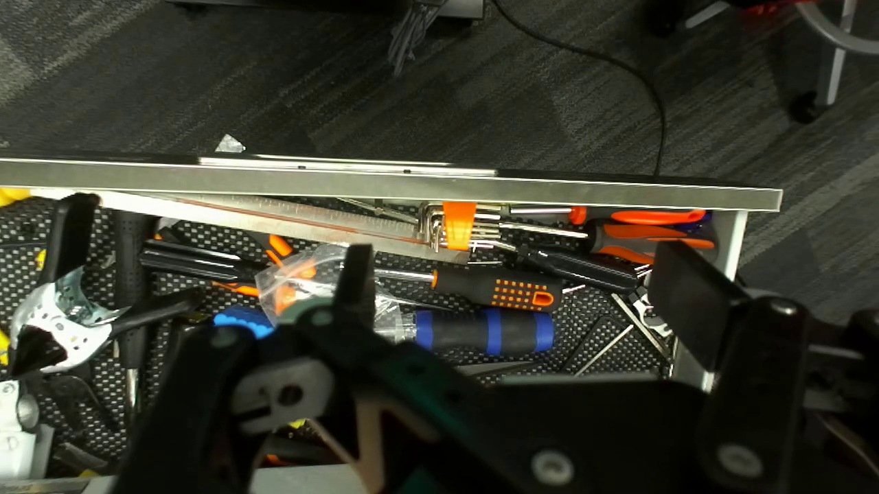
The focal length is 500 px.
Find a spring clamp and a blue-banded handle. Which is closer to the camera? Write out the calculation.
Spring clamp: at (64, 322), depth: about 35.8 cm
Blue-banded handle: at (483, 331), depth: about 40.8 cm
Compare the depths: 35.8 < 40.8
Closer to the camera: spring clamp
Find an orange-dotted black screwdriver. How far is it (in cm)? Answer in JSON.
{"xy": [504, 286], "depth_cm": 40.2}
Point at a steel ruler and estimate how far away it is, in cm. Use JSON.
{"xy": [308, 222], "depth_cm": 37.3}
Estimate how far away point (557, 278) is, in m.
0.412
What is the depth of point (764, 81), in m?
1.246
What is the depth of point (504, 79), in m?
1.174
